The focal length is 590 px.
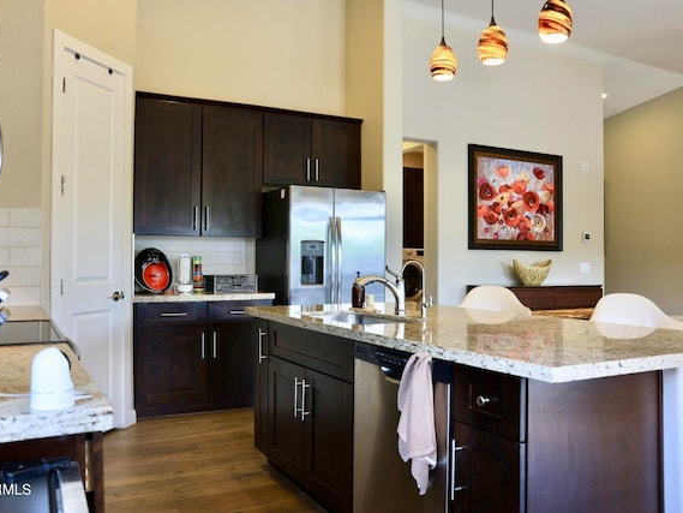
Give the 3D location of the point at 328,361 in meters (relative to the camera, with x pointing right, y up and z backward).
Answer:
(-0.06, -0.46, -2.56)

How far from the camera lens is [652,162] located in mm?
8499

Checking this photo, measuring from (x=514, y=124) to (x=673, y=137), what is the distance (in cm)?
303

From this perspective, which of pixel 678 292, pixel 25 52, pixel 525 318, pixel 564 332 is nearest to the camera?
pixel 564 332

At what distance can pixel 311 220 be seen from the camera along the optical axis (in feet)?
15.1

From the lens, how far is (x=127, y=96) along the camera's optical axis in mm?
4036

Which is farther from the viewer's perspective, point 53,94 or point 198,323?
point 198,323

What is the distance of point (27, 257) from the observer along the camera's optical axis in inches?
134

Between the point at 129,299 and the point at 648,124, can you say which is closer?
the point at 129,299

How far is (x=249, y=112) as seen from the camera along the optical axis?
4839 mm

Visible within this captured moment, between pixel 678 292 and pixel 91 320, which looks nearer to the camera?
pixel 91 320

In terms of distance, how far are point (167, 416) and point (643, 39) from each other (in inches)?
238

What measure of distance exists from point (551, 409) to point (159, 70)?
422 centimetres

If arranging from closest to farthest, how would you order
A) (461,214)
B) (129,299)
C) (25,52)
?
(25,52), (129,299), (461,214)

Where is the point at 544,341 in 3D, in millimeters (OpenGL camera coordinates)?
(673, -283, -1960)

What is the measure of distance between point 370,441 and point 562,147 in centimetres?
583

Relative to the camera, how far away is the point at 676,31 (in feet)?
19.9

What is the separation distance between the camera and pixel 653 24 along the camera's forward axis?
5.92 m

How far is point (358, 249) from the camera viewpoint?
482 cm

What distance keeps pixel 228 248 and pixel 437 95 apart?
2.74m

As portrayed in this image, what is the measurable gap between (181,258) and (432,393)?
3.22m

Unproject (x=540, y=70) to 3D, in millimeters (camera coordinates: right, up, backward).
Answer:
(2319, 2167, -6877)

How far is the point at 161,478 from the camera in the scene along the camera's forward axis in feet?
10.1
